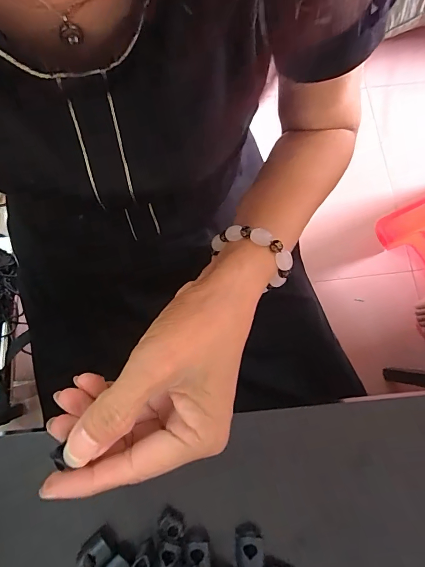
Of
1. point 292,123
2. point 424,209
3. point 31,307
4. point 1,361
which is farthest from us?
point 424,209

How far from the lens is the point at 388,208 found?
102.3cm

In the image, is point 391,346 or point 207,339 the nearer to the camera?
point 207,339

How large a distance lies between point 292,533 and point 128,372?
181mm

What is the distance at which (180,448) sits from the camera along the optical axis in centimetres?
18.1

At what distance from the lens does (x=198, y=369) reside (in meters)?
0.181

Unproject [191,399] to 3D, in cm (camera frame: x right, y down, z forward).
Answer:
(-1.1, 5.9, 18.6)

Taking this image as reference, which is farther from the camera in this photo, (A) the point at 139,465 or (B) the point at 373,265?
(B) the point at 373,265

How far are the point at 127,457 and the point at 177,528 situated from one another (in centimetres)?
7.5

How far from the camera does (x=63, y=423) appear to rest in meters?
0.192

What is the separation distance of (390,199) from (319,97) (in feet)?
2.811

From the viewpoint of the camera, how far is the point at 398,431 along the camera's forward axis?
25.0 cm

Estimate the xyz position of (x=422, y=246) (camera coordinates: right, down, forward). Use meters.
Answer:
(0.512, -0.092, 0.899)

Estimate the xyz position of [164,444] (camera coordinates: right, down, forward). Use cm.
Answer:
(-2.4, 8.0, 18.2)

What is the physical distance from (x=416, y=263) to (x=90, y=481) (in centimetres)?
103.5

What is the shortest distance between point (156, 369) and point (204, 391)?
0.092ft

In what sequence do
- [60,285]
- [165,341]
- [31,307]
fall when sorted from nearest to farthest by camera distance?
[165,341]
[60,285]
[31,307]

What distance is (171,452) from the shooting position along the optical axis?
181 millimetres

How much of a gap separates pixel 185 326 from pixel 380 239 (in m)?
0.964

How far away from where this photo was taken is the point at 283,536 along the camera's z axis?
0.851 ft

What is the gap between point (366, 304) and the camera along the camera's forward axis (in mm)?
1014

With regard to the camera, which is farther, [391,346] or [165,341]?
[391,346]

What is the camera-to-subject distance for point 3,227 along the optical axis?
0.963 meters
